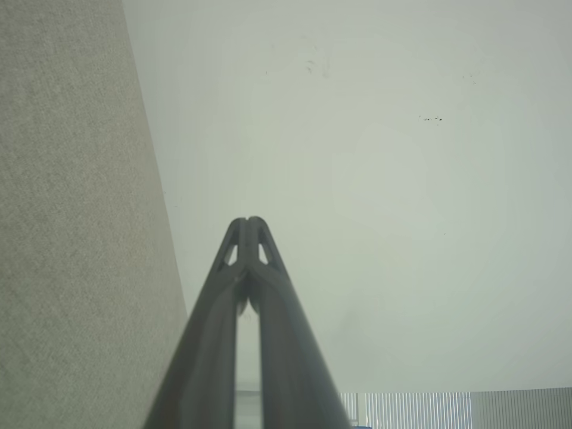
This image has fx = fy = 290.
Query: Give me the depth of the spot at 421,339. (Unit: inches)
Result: 36.1 in
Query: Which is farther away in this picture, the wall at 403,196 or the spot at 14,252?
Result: the wall at 403,196
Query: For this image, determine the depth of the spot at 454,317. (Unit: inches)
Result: 34.1 in
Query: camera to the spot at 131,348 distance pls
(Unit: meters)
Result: 0.298 m
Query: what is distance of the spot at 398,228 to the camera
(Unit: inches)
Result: 27.7 in
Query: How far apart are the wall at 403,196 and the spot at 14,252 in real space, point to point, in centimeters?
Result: 65.7 cm
